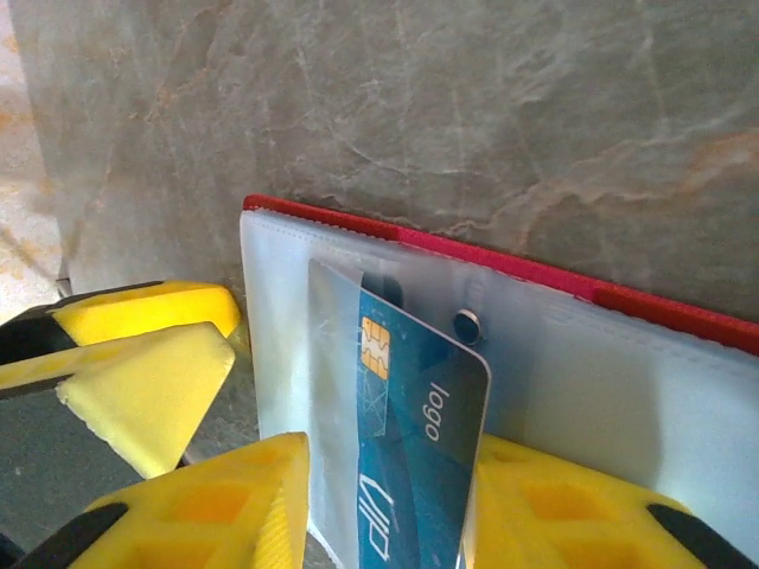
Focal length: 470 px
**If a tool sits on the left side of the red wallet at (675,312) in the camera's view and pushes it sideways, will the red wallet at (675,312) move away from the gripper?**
yes

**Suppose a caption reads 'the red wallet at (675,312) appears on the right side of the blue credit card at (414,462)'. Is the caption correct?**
yes

